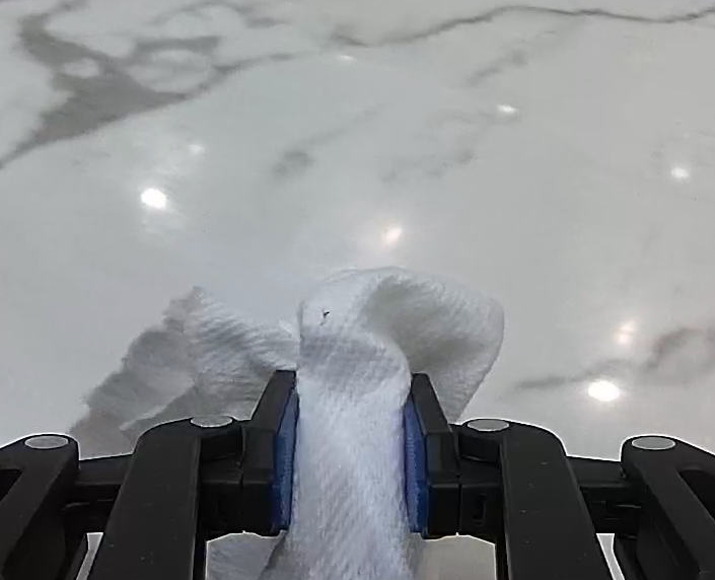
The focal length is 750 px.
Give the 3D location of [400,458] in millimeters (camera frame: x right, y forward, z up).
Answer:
(7, 125, -28)

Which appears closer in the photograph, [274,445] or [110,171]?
[274,445]

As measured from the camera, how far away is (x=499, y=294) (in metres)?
0.298

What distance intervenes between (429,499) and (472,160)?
0.869 feet

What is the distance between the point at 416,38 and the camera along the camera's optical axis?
1.348ft

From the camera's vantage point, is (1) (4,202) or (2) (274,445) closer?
(2) (274,445)

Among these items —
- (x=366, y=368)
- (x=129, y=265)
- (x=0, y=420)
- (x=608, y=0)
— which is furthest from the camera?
(x=608, y=0)

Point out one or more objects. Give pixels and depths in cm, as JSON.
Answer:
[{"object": "crumpled white paper towel", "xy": [358, 421], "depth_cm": 12.7}]

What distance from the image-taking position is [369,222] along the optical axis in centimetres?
32.3

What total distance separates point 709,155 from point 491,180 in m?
0.117

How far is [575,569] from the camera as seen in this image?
6.6cm

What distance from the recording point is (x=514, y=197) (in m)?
0.331

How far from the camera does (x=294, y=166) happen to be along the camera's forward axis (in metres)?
0.346

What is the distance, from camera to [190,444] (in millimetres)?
93

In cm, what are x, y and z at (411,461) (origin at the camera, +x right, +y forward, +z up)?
(0.8, 11.5, -2.6)

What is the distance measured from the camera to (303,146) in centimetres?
35.4

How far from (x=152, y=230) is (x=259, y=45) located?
146 millimetres

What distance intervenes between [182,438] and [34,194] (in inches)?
11.16
